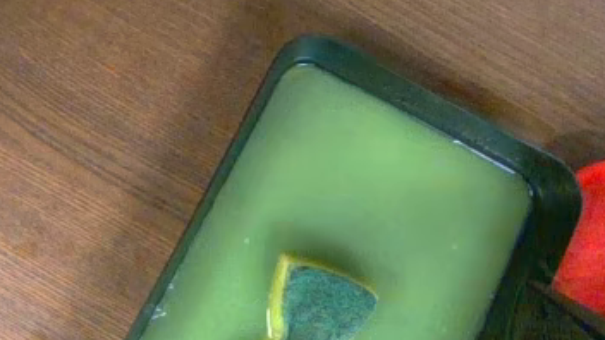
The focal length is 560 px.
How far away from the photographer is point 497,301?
1.137 feet

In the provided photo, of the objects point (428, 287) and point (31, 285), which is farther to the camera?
point (428, 287)

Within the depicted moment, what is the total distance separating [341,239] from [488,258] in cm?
9.0

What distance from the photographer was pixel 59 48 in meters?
0.33

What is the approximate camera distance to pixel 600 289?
36.5 cm

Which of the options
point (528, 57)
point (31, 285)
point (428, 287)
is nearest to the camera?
point (31, 285)

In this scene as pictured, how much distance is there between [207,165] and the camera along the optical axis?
334 mm

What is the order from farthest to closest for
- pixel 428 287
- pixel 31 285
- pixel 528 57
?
pixel 528 57, pixel 428 287, pixel 31 285

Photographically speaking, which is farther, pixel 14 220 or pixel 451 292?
pixel 451 292

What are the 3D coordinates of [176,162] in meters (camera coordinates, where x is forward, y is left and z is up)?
(0.331, 0.076, 0.005)

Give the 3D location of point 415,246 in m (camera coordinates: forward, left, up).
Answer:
(0.346, -0.065, -0.044)

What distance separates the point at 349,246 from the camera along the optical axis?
33.9cm

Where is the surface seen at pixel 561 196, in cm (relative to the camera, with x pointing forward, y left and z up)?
(33.7, -14.6, -1.4)

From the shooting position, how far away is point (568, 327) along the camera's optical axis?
0.283 ft

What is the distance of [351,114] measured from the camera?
0.34 metres

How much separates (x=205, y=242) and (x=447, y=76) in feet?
0.61

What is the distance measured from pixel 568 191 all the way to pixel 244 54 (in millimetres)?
202

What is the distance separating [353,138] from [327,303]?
0.10 metres

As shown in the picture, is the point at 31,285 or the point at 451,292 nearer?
the point at 31,285

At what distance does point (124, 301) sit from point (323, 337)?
0.376 ft

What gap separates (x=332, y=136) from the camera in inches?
13.46

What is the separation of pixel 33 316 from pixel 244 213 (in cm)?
13.4

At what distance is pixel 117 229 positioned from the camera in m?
0.32
